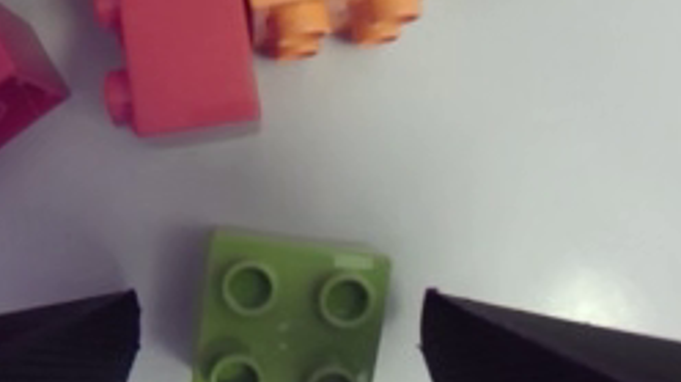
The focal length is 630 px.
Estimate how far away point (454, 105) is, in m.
0.126
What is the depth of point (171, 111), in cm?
9.1
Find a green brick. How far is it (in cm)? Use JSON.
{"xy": [292, 322], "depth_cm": 10.2}
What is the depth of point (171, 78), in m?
0.092
